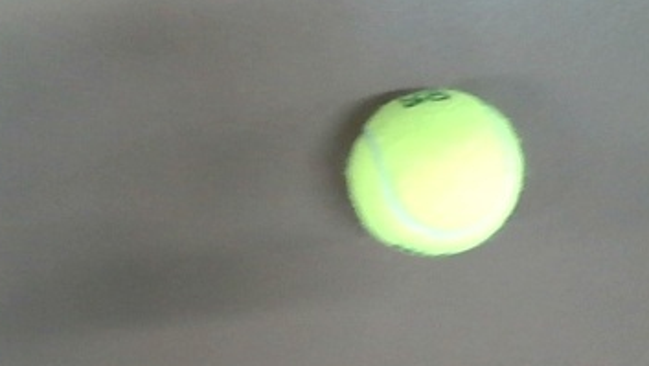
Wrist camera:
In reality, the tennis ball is 6.9cm wide.
